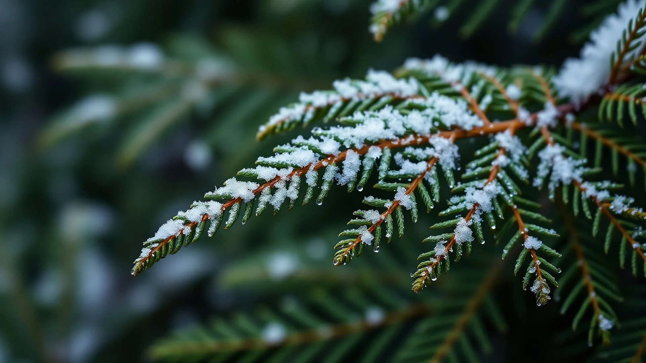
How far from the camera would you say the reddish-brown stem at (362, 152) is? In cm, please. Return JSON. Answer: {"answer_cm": 18.9}
